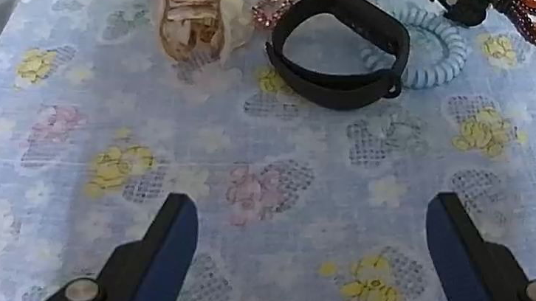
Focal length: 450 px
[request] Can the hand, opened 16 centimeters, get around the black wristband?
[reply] yes
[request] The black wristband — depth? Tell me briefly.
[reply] 19.1 centimeters from the camera.
